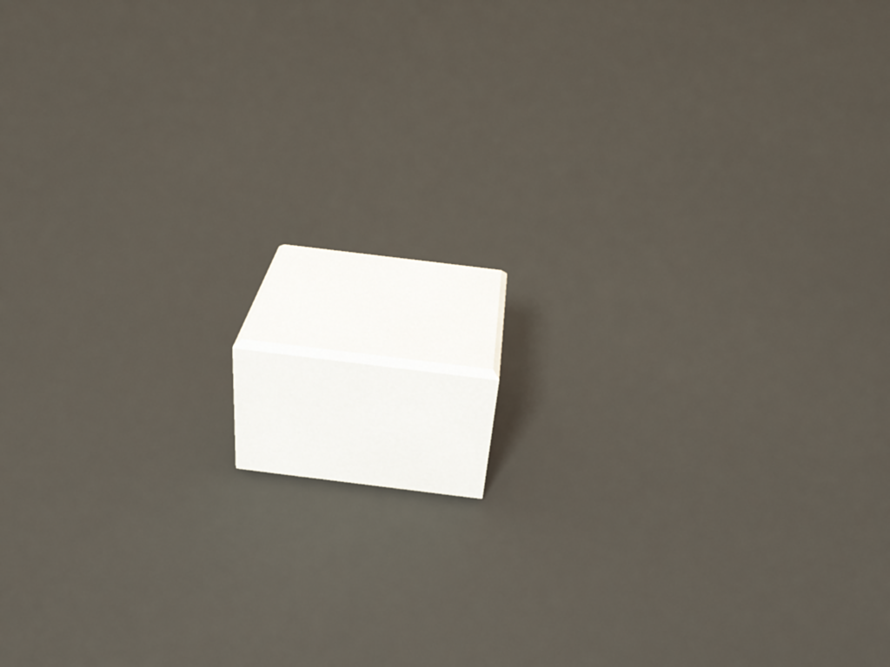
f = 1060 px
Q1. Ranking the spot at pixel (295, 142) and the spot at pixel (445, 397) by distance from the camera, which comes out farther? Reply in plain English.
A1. That would be the spot at pixel (295, 142).

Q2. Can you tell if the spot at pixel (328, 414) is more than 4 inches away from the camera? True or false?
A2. true

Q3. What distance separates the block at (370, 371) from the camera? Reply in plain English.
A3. Estimated at 7.1 inches.

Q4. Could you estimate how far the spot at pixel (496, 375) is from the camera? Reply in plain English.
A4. Roughly 7.1 inches.

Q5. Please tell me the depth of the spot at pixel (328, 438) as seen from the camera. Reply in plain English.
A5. I'd say 7.5 inches.

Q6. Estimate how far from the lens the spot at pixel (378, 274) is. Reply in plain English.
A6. 8.0 inches from the camera.

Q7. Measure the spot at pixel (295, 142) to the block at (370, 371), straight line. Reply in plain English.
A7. Close to 6.3 inches.

